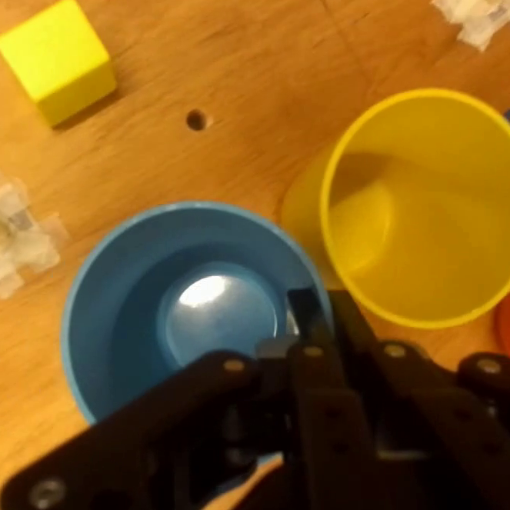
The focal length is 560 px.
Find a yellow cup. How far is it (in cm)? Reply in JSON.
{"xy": [413, 204], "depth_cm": 25.0}
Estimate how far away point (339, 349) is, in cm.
14.2
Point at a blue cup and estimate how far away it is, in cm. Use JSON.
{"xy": [191, 271], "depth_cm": 21.5}
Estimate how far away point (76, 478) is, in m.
0.088
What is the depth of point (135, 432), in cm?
9.9
